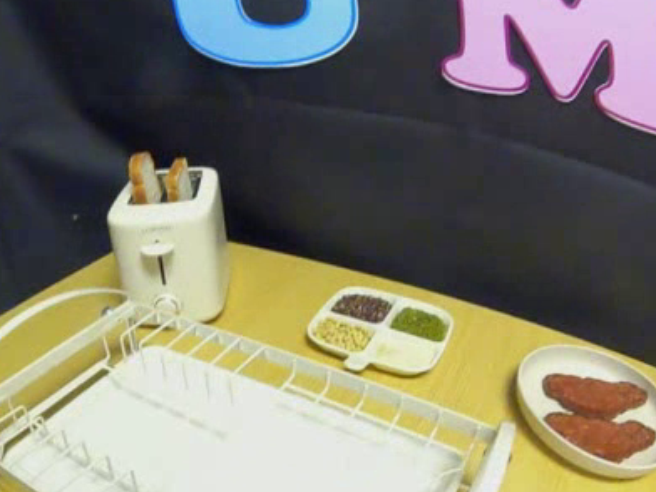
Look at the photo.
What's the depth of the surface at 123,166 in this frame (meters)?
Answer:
0.950
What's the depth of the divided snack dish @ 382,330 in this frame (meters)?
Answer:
0.634
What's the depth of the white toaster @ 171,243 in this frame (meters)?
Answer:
0.577
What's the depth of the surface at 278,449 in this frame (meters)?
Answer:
0.435
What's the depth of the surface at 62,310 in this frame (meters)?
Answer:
0.660
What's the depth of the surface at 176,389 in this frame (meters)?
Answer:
0.502
